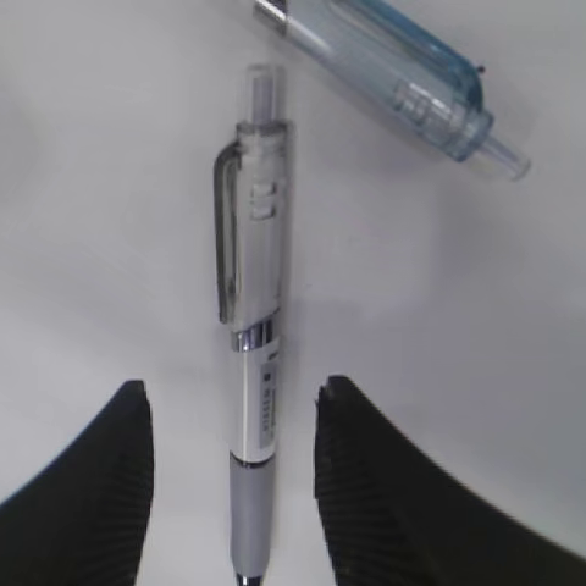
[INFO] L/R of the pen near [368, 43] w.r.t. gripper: right
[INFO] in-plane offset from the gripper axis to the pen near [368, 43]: 3 centimetres right / 7 centimetres up
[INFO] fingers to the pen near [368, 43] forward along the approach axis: 2 centimetres
